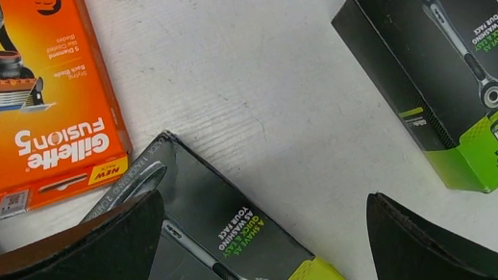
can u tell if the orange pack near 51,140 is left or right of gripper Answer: Left, as far as I can tell.
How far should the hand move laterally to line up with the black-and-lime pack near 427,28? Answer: From here, 112 millimeters right.
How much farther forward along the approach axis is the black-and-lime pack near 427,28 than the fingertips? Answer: Around 168 millimeters to go.
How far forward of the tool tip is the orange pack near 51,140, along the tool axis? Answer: Roughly 96 millimeters ahead of the tips.
